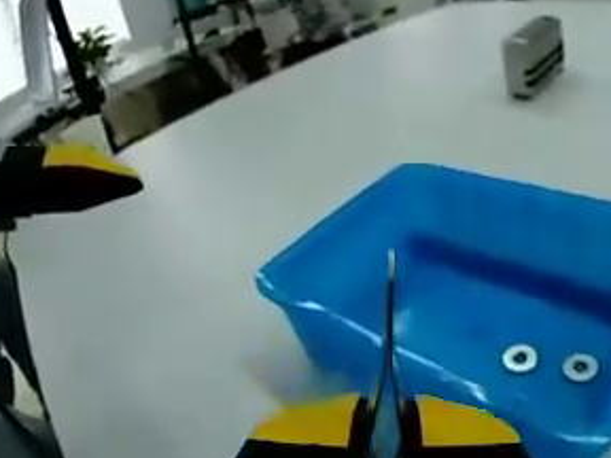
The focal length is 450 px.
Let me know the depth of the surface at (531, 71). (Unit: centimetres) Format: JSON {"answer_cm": 39.4}
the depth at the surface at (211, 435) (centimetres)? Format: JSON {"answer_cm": 20.3}
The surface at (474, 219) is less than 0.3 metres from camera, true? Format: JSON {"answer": true}
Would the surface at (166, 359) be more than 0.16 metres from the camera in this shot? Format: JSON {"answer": true}
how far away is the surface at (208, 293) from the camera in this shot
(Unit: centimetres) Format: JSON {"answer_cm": 30.3}
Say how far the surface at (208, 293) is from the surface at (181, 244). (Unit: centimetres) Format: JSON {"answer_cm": 8.3}
